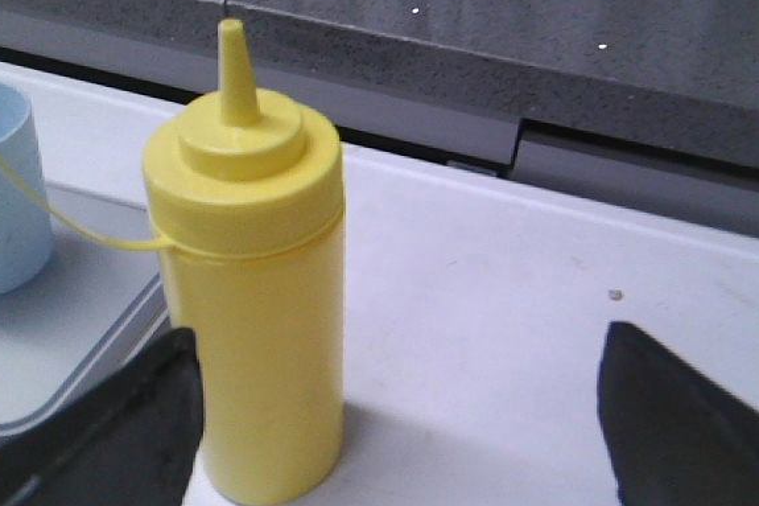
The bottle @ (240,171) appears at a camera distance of 188 mm.
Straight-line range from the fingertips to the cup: 247 mm.
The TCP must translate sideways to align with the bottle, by 49 mm left.
